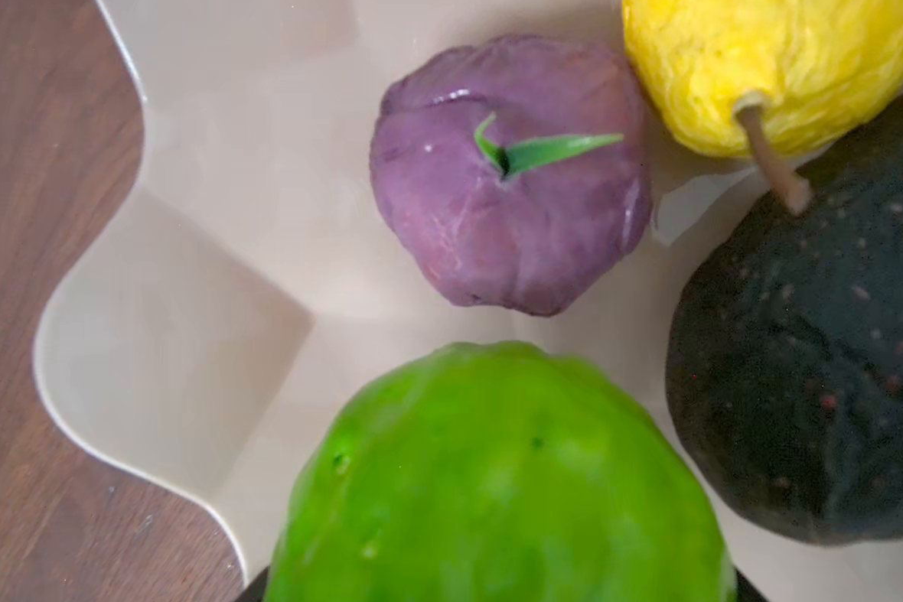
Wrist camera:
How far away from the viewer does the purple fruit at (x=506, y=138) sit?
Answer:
Somewhere near 9.1 centimetres.
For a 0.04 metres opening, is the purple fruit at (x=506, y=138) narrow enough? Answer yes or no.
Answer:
no
